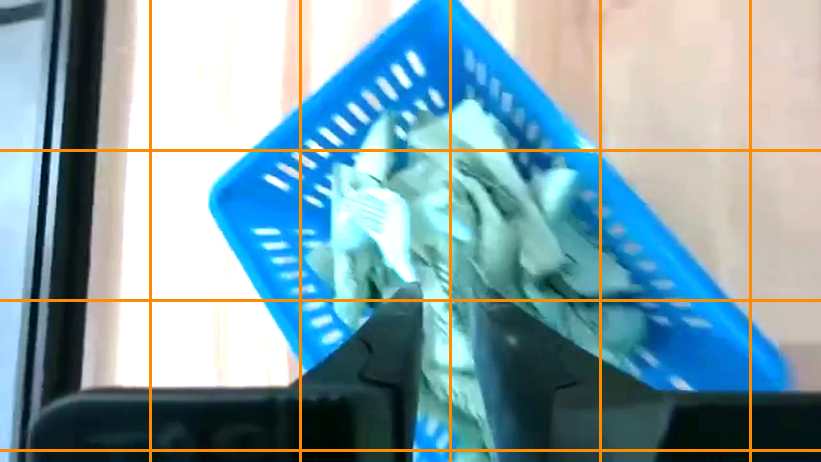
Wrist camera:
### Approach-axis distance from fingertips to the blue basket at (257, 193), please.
2.2 inches

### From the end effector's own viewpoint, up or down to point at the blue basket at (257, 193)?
Up

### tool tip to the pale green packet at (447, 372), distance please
1.3 inches

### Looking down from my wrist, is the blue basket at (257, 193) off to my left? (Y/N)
Y

